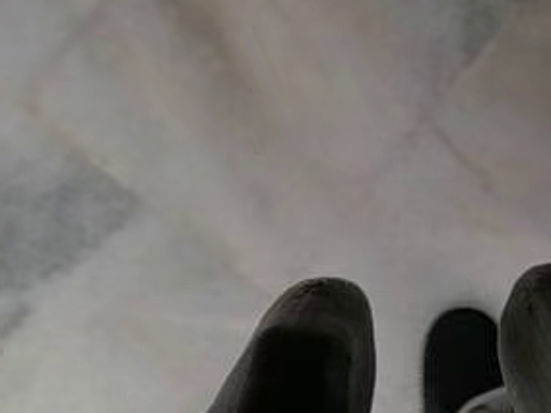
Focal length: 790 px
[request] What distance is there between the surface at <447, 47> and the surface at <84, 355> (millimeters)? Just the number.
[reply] 398
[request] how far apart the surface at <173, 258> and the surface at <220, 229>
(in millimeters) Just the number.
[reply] 46
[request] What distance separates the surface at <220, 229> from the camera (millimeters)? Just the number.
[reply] 669
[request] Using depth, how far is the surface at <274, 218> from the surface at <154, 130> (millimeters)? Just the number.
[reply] 126
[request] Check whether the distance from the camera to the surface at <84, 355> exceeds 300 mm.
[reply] Yes.
